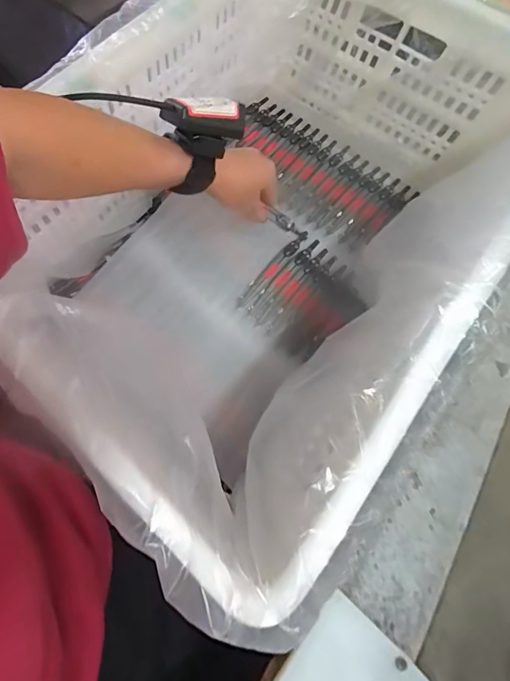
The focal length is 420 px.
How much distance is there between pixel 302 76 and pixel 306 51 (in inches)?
1.58

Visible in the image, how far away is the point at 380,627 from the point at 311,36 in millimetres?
545

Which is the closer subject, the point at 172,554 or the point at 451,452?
the point at 172,554

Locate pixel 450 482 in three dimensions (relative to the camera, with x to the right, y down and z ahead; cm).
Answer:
(13.2, 8.9, 36.1)

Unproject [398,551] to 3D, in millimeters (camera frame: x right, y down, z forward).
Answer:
(89, 130, 348)

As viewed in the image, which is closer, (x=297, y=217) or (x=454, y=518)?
(x=454, y=518)

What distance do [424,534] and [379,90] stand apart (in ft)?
1.42

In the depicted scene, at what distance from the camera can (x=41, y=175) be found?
23.7 cm

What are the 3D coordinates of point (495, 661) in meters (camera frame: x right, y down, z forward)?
(0.139, 0.183, 0.344)

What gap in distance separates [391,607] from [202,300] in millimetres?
305

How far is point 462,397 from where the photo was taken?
0.37 meters

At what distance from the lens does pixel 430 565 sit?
1.146ft

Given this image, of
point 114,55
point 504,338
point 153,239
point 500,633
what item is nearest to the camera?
point 114,55

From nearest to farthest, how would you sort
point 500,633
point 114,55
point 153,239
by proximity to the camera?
point 114,55
point 500,633
point 153,239

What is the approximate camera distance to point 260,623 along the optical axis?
237mm

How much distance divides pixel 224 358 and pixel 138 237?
18.1cm

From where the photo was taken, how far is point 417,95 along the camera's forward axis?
44.9 cm

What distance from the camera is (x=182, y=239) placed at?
0.51 meters

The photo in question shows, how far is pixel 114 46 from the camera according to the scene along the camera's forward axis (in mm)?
297

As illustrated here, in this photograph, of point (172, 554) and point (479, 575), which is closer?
point (172, 554)

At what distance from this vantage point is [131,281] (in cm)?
47.9

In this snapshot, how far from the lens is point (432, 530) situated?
354mm

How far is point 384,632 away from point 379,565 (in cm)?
3.4
